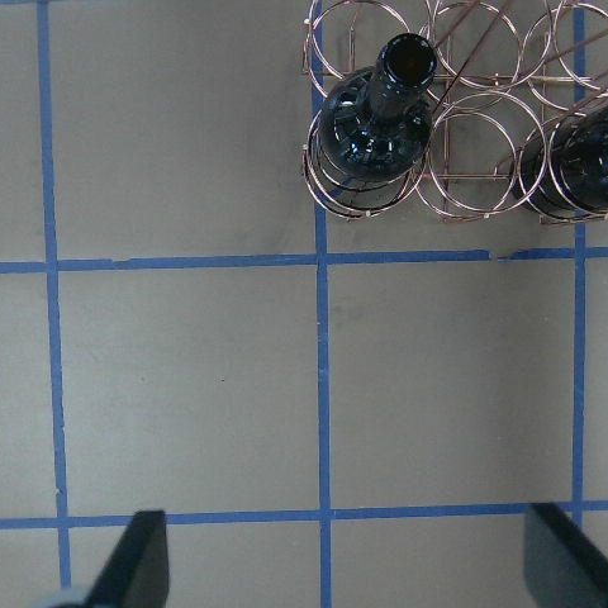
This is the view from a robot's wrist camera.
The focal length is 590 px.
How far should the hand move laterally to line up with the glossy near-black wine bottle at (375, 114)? 1.2 in right.
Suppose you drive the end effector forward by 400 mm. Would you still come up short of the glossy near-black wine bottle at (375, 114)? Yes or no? No.
